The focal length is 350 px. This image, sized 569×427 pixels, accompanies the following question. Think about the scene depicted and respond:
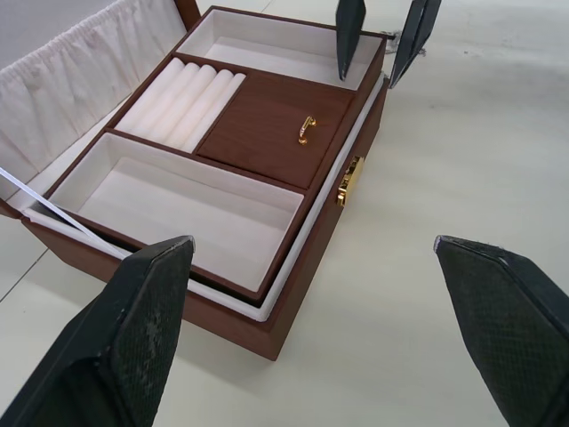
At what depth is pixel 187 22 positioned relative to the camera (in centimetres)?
33.2

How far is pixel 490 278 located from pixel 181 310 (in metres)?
0.074

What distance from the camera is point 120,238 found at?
0.635ft

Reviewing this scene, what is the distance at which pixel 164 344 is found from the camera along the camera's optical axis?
2.99 inches

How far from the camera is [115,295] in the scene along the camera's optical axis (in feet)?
0.212

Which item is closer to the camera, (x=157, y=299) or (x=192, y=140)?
(x=157, y=299)

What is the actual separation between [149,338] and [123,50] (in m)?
0.283

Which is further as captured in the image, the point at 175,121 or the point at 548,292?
the point at 175,121

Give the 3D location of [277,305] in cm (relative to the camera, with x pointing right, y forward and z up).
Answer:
(-0.3, 17.3, -4.6)

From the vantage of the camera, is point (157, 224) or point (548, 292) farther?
point (157, 224)

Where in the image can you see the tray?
(266, 120)

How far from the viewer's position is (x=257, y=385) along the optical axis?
0.198 meters

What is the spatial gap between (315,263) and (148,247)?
0.152 metres

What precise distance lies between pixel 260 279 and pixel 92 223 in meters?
0.104

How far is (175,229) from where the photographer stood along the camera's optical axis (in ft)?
0.738

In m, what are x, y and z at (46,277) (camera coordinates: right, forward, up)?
(-0.170, 0.250, -0.047)

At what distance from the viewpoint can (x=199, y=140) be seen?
0.798ft

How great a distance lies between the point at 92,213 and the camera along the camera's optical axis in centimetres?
23.4
